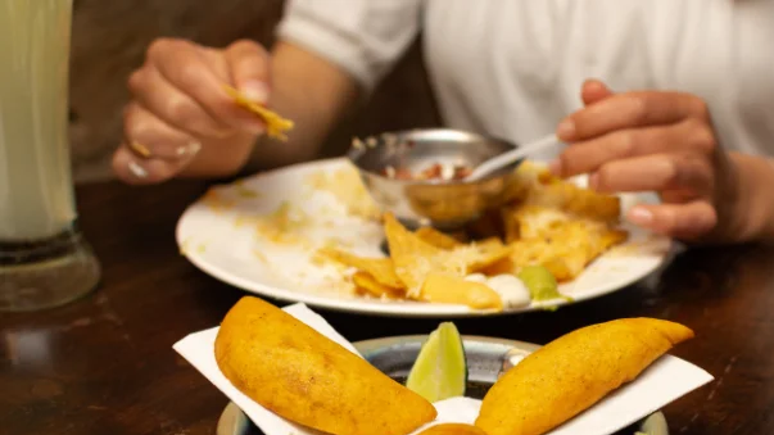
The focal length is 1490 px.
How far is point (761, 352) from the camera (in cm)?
71.8
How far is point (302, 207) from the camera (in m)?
0.93
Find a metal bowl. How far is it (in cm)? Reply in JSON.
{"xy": [433, 191], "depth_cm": 85.5}
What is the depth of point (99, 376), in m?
0.68
